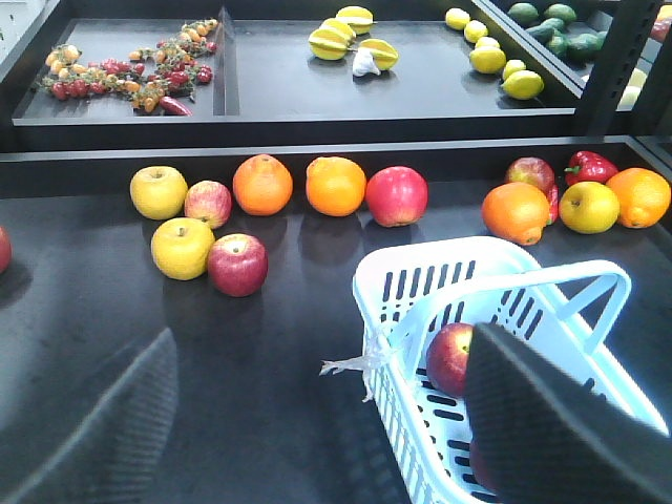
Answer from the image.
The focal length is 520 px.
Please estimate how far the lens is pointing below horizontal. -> 43°
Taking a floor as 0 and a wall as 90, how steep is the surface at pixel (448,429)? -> 2°
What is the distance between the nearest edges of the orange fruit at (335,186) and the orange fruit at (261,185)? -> 1.9 cm
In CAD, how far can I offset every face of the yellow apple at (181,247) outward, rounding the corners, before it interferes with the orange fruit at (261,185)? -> 9.4 cm
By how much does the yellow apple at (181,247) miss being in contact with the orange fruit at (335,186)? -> 16.6 cm
